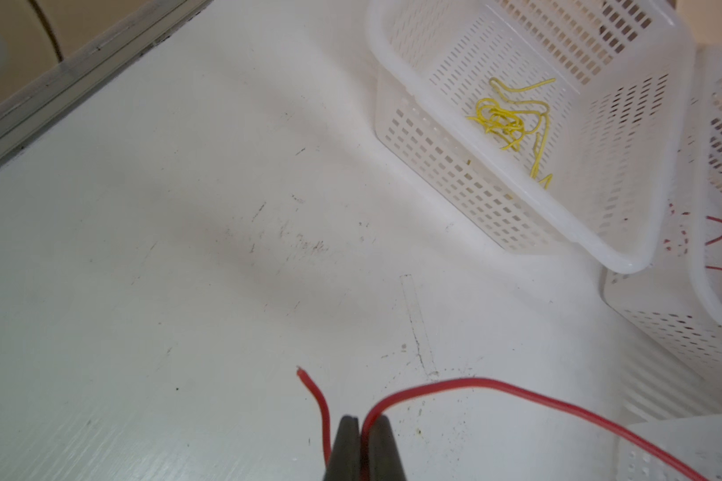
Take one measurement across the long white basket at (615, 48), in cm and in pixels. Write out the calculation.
Physical size ≈ 27.0 cm
Opposite edges: (378, 136), (679, 136)
Size in pixels = 679 - 378 = 301 px
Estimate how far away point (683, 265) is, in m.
0.238
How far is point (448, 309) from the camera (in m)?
0.277
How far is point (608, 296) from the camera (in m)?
0.327
